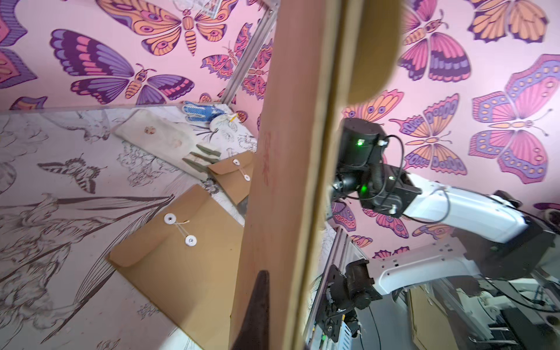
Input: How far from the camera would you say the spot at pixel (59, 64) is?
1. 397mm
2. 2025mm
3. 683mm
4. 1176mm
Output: 1. 397mm
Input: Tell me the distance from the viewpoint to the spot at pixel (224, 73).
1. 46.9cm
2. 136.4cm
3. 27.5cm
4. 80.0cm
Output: 4. 80.0cm
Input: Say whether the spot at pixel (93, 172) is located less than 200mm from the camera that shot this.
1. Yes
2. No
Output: 2. No
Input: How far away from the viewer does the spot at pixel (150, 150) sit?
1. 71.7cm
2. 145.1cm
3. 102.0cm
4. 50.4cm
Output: 4. 50.4cm
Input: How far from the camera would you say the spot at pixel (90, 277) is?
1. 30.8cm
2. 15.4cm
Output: 1. 30.8cm
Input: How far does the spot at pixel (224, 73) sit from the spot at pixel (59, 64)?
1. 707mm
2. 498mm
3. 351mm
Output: 2. 498mm
